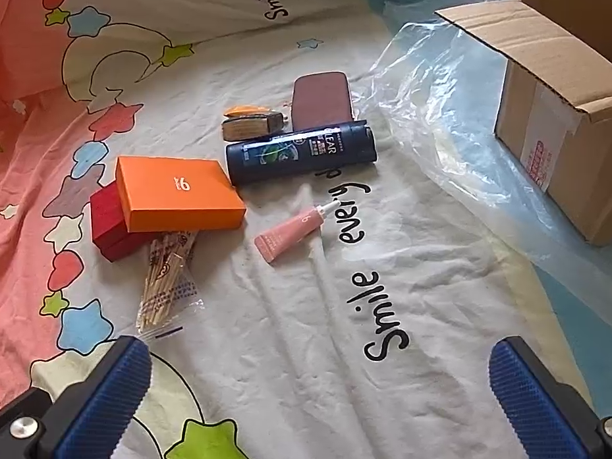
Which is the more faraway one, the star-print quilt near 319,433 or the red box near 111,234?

red box

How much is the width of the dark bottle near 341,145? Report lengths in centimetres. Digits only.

3.8

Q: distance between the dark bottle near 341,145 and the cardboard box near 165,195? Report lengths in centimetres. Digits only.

15.9

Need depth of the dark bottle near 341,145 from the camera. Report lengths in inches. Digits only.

14.0

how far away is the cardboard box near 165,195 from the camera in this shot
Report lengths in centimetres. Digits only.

30.3

